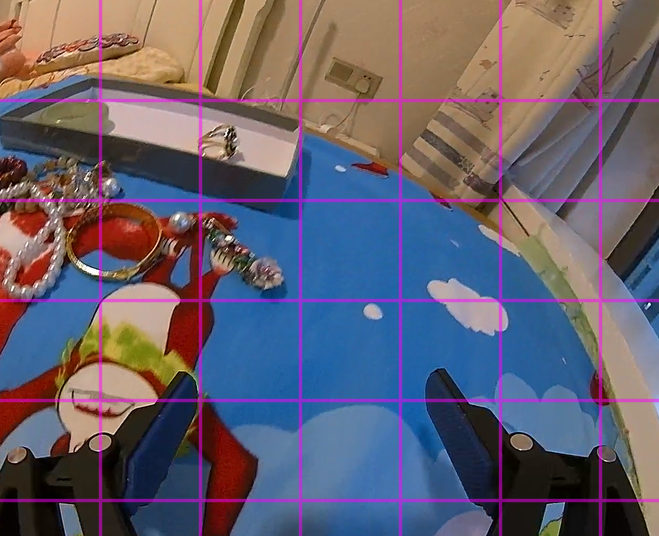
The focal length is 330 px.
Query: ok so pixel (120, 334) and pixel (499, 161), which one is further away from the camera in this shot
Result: pixel (499, 161)
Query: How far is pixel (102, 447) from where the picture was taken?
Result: around 5.6cm
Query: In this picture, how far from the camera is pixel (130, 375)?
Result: around 11.3cm
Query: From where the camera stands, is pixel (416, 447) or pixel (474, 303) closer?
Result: pixel (416, 447)
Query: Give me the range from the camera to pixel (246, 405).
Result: around 12.8cm
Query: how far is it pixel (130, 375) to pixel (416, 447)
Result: around 13.8cm
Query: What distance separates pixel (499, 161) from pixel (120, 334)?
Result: around 60.9cm
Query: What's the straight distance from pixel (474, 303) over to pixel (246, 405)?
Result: around 21.3cm
